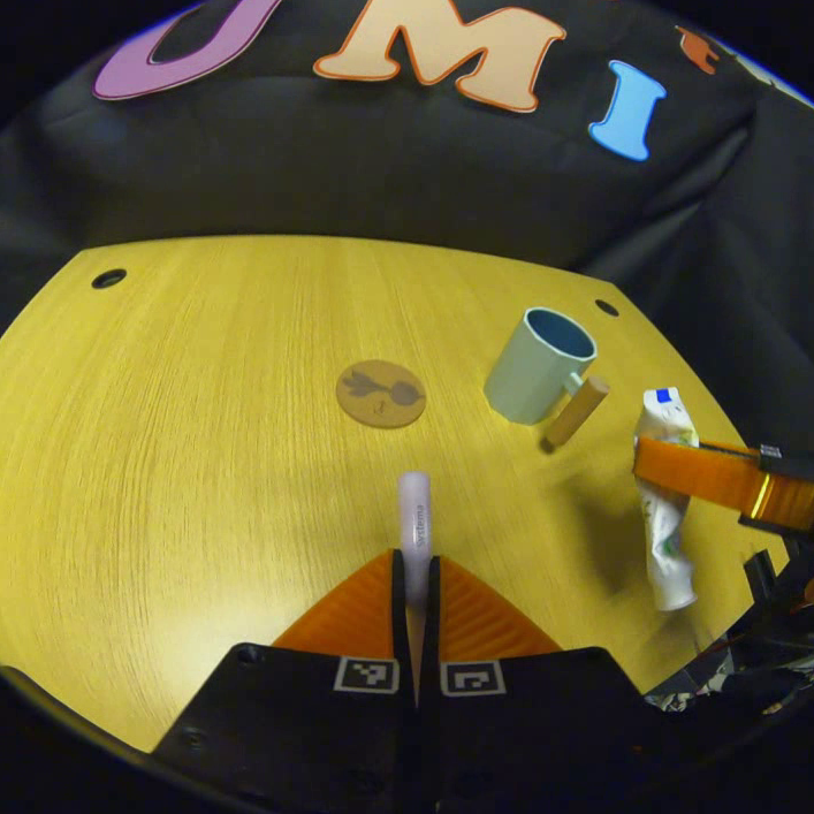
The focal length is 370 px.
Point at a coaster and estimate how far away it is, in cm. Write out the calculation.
Pixel: (378, 390)
Edges: (336, 394), (424, 394)
Apparent span = 424 - 336 = 88 px
Actual span ≈ 7.4 cm
Depth = focal length * actual span / apparent span = 370 * 7.4 / 88 = 31.1 cm
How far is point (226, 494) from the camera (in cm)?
20.9
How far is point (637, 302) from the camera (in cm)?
66.6
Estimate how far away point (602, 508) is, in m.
0.290
